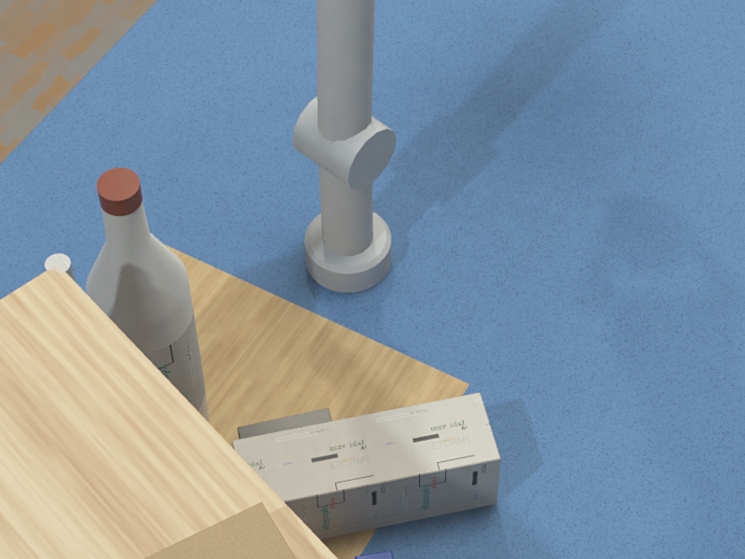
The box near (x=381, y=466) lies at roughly 1.40 metres from the camera.
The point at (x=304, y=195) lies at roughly 1.65 metres from the camera.
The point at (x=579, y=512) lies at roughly 1.45 metres from the camera.
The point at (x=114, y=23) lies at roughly 2.92 metres from the camera.
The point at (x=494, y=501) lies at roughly 1.45 metres from the camera.
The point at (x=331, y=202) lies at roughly 1.51 metres from the camera.
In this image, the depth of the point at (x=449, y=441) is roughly 1.41 metres.
